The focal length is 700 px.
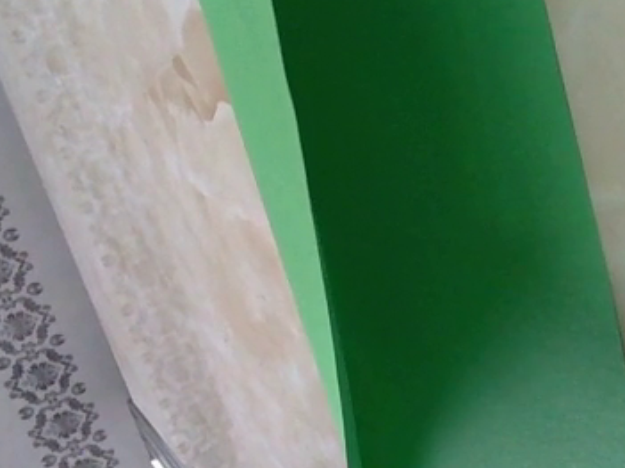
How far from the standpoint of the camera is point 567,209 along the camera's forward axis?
8.9cm

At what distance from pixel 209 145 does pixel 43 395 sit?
60.8 centimetres

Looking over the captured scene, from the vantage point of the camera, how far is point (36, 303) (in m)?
0.715

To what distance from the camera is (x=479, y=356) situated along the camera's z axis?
0.111 m

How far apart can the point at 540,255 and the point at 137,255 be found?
0.311 metres

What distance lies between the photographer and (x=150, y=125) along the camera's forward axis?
0.256m

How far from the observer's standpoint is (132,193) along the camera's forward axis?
0.327 meters

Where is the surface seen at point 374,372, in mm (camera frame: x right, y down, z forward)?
(11, 24, 121)

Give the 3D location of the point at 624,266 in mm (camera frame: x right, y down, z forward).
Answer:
(39, 4, 86)

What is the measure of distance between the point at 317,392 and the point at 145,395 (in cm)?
41.9

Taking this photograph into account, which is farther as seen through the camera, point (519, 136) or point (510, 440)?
point (510, 440)

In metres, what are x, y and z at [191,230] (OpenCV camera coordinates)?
(-0.045, -0.001, 0.262)

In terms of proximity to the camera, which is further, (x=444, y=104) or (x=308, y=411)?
(x=308, y=411)

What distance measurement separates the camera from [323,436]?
0.719ft

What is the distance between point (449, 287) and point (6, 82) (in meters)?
0.575

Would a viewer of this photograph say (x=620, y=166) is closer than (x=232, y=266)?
Yes

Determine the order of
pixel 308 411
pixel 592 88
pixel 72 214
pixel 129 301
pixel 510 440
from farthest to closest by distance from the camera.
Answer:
pixel 72 214, pixel 129 301, pixel 308 411, pixel 510 440, pixel 592 88

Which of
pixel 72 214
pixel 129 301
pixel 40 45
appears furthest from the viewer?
pixel 72 214

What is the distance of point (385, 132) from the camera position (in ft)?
0.354

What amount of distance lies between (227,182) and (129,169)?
124 mm

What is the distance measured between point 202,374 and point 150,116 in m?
0.151

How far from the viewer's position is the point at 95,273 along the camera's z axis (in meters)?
0.580

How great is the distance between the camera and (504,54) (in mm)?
88
